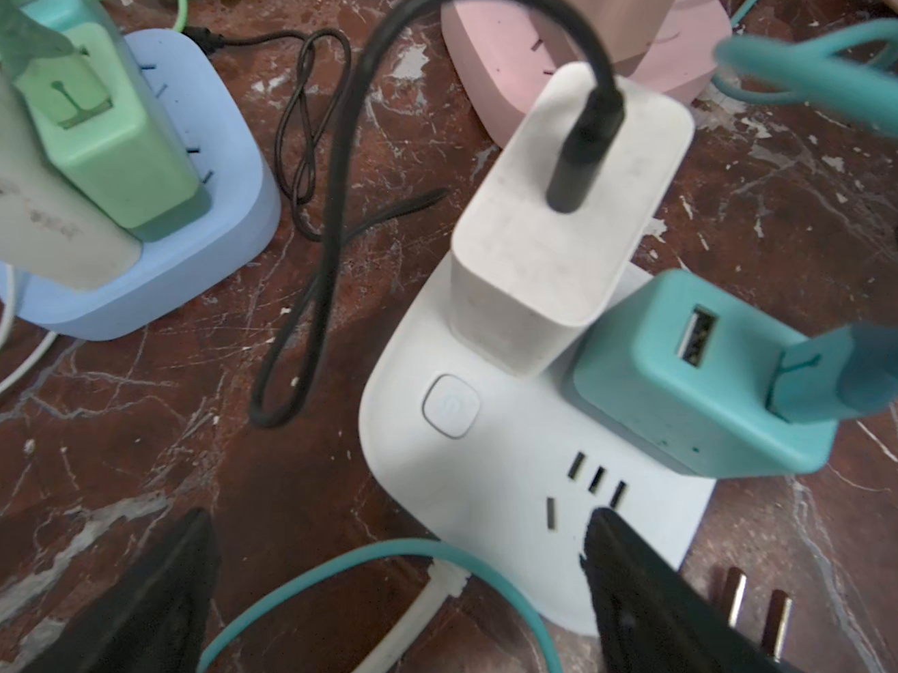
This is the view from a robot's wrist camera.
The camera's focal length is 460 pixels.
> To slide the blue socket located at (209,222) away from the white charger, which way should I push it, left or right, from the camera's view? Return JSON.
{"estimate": "left"}
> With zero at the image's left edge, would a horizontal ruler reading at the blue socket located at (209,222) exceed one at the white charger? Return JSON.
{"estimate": "no"}
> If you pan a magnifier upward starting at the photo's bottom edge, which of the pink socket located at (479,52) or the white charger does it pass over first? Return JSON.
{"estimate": "the white charger"}
